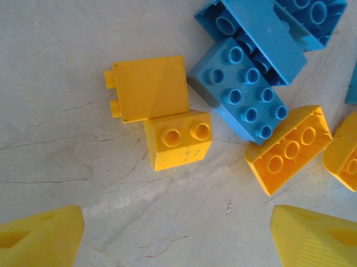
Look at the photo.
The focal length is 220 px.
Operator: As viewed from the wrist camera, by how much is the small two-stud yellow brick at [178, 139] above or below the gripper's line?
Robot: 23 millimetres up
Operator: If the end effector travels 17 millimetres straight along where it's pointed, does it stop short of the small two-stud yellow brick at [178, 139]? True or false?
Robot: true
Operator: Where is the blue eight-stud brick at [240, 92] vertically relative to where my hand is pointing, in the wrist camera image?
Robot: 40 millimetres up
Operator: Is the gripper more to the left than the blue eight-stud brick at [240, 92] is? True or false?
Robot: true
